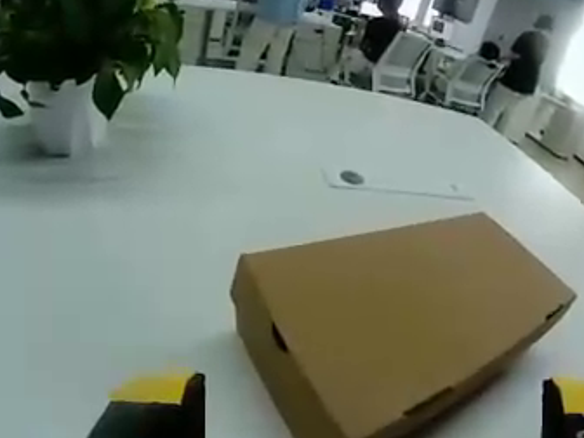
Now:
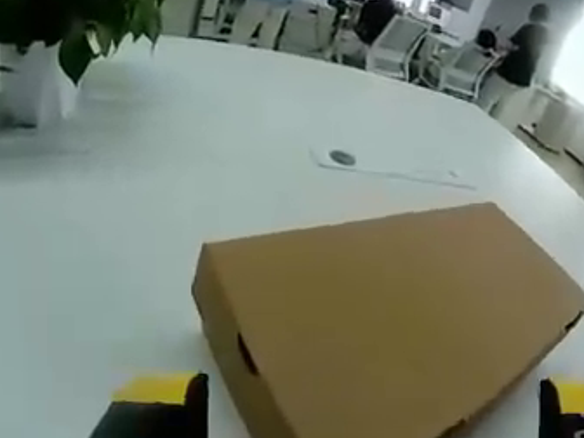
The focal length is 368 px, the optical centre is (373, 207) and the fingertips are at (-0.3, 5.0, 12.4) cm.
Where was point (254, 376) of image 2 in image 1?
[285, 354]
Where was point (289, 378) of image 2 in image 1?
[313, 353]
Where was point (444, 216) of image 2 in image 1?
[441, 226]
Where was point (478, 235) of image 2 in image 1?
[471, 241]
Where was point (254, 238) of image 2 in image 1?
[284, 249]
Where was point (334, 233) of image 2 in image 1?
[350, 244]
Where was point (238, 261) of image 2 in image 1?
[273, 268]
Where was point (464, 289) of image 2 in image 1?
[456, 286]
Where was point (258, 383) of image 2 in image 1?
[288, 359]
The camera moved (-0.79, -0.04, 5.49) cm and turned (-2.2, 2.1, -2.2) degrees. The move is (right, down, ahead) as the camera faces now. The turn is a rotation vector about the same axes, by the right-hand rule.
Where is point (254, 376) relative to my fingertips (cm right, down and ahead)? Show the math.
Same point in image 1: (285, 354)
Lens distortion: too large to triangulate
Depth by eye ≈ 15.7 cm
Right of the camera ≈ -5.7 cm
Down from the camera ≈ 8.1 cm
From the fingertips = (right, down, depth) - fingertips = (-5.7, 8.1, 15.7) - (-0.3, 5.0, 12.4) = (-5.4, 3.1, 3.3) cm
Is that point where the fingertips would close? no
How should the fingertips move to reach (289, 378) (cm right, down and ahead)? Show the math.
Same point in image 1: (313, 353)
Lens distortion: too large to triangulate
Depth by eye ≈ 15.3 cm
Right of the camera ≈ -3.9 cm
Down from the camera ≈ 7.8 cm
From the fingertips = (right, down, depth) - fingertips = (-3.9, 7.8, 15.3) - (-0.3, 5.0, 12.4) = (-3.6, 2.8, 2.9) cm
Is that point where the fingertips would close? no
